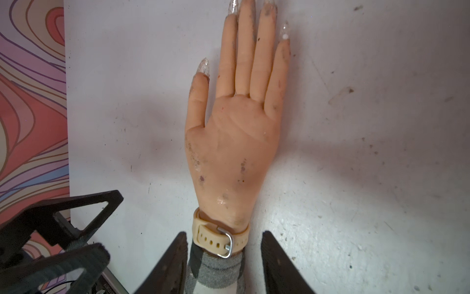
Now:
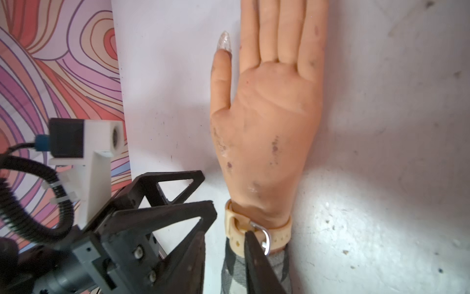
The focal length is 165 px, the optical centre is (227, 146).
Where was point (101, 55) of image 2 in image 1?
[41, 36]
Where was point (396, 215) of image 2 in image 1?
[327, 229]
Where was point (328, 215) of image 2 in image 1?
[283, 229]
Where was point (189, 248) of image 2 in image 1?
on the gripper
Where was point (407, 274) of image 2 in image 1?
[332, 271]
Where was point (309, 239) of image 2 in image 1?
hidden
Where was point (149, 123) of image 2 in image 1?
[104, 126]
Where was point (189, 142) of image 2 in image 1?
[155, 154]
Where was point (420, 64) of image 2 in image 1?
[344, 127]
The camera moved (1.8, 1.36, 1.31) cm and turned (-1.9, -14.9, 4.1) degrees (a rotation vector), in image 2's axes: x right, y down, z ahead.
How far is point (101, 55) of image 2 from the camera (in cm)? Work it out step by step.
Same point in image 1: (41, 36)
Lens distortion: small, but non-square pixels can throw off triangulation
Estimated depth ≈ 51.3 cm
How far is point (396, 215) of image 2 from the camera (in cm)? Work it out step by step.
Same point in image 1: (327, 229)
Lens distortion: small, but non-square pixels can throw off triangulation
Estimated depth ≈ 9.4 cm
